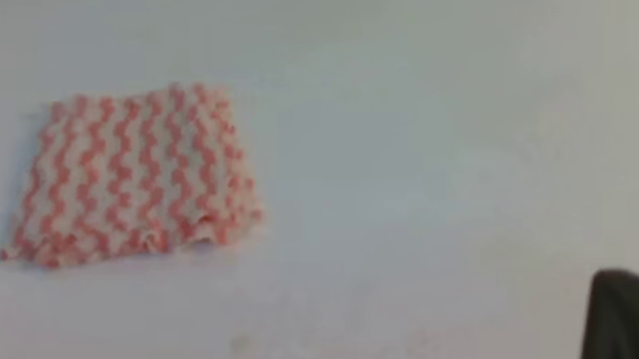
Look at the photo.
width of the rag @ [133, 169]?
The real-world width of the rag @ [133, 169] is close to 9.7 centimetres.
